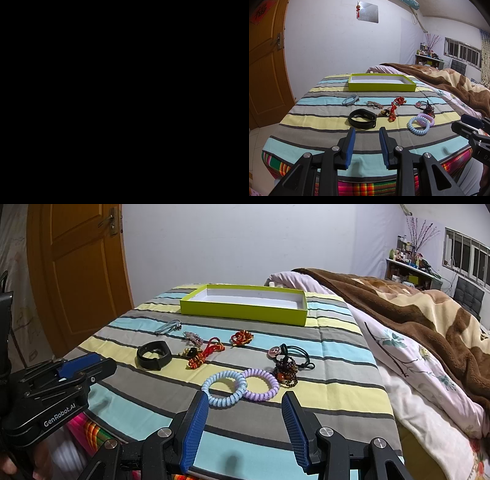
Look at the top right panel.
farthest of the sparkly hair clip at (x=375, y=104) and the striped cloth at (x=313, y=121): sparkly hair clip
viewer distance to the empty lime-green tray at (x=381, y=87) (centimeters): 37
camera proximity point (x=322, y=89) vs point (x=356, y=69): point (x=322, y=89)
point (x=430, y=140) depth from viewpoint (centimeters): 17
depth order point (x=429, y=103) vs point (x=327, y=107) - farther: point (x=429, y=103)
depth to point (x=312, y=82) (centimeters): 119
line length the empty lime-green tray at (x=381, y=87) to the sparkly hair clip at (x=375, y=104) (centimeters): 11
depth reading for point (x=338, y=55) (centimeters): 124
